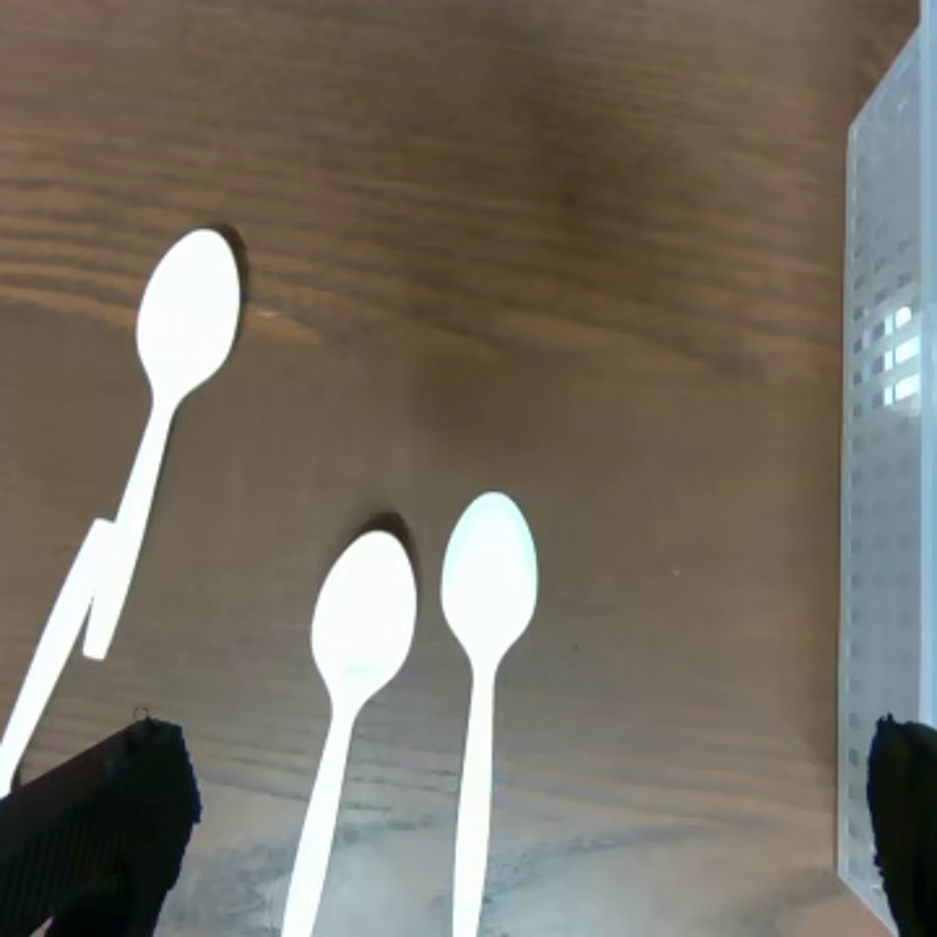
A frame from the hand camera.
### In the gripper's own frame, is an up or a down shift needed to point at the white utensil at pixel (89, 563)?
Down

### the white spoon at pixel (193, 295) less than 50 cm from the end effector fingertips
Yes

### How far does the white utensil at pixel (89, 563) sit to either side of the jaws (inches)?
Left: 6.5 in

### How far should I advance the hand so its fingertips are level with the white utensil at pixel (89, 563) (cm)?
20.4 cm

